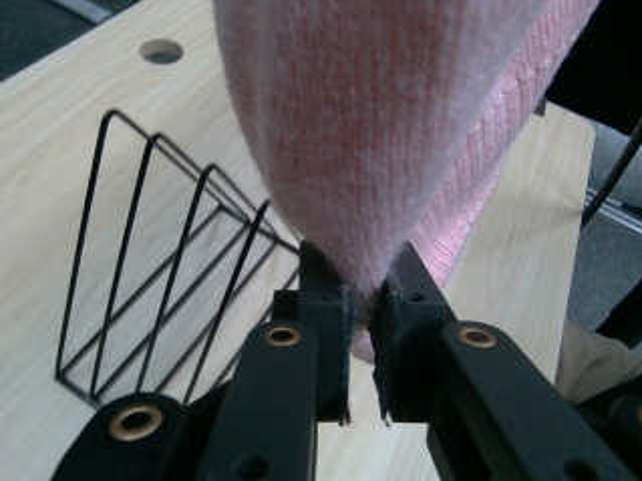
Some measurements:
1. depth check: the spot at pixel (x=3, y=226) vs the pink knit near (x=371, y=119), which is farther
My answer is the spot at pixel (x=3, y=226).
